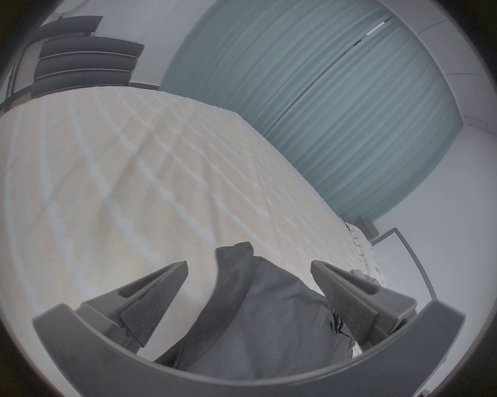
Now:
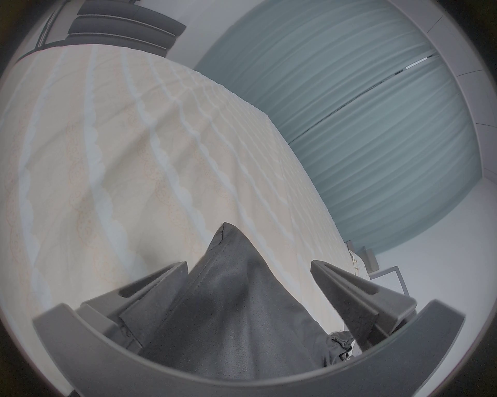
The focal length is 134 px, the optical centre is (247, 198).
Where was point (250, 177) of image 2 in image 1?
[221, 172]
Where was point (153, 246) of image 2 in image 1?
[152, 229]
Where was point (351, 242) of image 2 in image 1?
[346, 214]
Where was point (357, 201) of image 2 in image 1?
[342, 174]
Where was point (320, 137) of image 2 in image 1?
[293, 122]
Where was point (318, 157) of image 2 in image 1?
[295, 141]
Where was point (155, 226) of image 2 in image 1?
[152, 217]
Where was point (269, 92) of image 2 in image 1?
[236, 89]
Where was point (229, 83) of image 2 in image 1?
[197, 90]
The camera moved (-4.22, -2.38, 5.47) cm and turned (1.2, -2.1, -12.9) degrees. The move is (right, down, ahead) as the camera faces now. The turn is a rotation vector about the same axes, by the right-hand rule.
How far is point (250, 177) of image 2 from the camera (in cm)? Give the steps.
Same point in image 1: (221, 172)
Lens distortion: small
With the camera's turn undone = (221, 172) rotated by (-1.2, 2.1, 12.9) degrees = (232, 170)
Disparity in x = 232 - 250 = -18 px
Pixels from centre = 232 - 247 = -15 px
Depth = (focal length · move right - pixels from centre · move ahead) / disparity = (134 · (-4.22) - (-15) · 5.47) / (-18) = (-565.48 - (-82.05)) / (-18) = -483.43 / (-18) = 26.9 cm
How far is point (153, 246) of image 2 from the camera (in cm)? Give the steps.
Same point in image 1: (152, 229)
Lens distortion: too large to triangulate
Depth ≈ 9.2 cm
